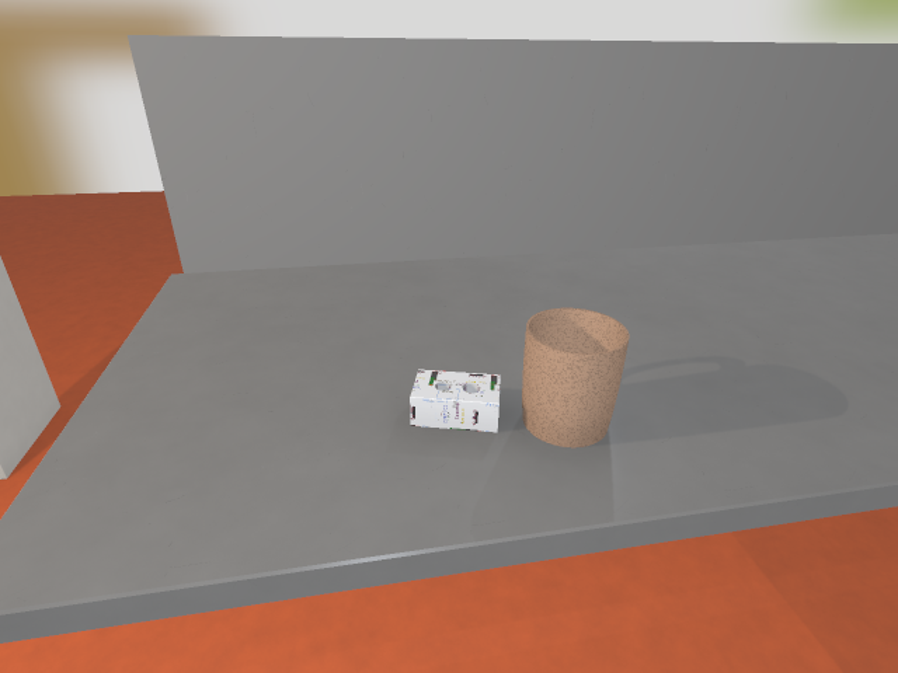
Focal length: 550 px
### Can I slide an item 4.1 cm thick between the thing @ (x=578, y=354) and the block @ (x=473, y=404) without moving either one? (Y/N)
N.

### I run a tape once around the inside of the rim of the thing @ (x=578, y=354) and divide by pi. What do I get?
8.1 cm.

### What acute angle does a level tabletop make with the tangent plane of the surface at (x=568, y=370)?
90°.

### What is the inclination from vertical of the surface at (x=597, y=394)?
2°.

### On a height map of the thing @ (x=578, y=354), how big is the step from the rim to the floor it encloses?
9.2 cm.

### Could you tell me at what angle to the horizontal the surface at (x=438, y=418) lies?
90°.

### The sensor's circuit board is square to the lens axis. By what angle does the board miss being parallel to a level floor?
62°.

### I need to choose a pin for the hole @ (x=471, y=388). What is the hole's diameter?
1.6 cm.

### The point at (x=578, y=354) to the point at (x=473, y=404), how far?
10.7 cm.

